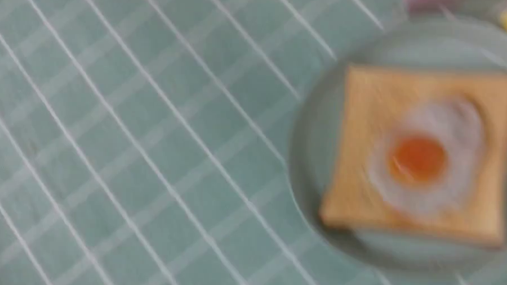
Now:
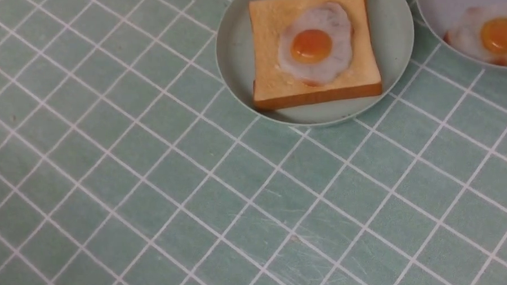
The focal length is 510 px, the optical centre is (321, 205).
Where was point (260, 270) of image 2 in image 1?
out of view
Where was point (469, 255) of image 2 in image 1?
out of view
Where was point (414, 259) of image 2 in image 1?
out of view
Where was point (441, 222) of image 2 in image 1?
out of view
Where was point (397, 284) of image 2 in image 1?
out of view
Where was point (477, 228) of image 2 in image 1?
out of view
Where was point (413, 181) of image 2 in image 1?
out of view
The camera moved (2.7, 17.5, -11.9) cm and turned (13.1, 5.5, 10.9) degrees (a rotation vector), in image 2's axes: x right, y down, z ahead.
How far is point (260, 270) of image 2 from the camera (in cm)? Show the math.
Same point in image 1: out of view, so can't triangulate
Depth by eye ≈ 43.0 cm
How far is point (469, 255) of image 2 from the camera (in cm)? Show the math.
Same point in image 1: out of view, so can't triangulate
Depth by eye ≈ 41.4 cm
